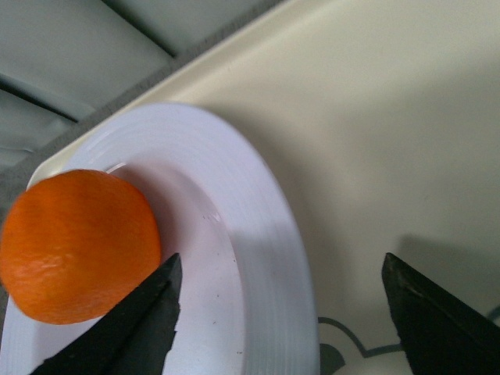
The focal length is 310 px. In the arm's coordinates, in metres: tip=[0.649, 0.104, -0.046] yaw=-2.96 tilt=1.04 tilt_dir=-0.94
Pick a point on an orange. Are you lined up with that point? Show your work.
Orange: pixel (80, 241)
Where the gripper would land if lowered vertically: (291, 265)
Offset right in the picture ≈ -0.074 m
Offset up in the picture ≈ 0.010 m
Picture right, in the arm's axes = (cos(yaw), sin(yaw)) = (cos(-2.96), sin(-2.96)) = (-0.984, -0.181)
Picture up, in the arm's axes = (-sin(yaw), cos(yaw)) = (0.181, -0.984)
Move = offset right * picture right + offset up * picture up = -0.074 * (-0.984, -0.181) + 0.010 * (0.181, -0.984) = (0.075, 0.004) m
Goal = tip + move = (0.649, 0.104) + (0.075, 0.004) = (0.724, 0.108) m
Distance to move = sqrt(0.075^2 + 0.004^2) = 0.075 m
Lined up (within 0.02 m)? 0.075 >= 0.02, so no
